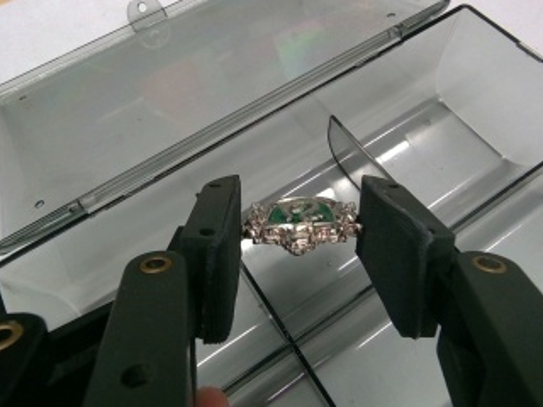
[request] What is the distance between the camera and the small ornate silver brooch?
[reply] 9.3 cm
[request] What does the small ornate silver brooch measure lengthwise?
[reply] 3.1 cm
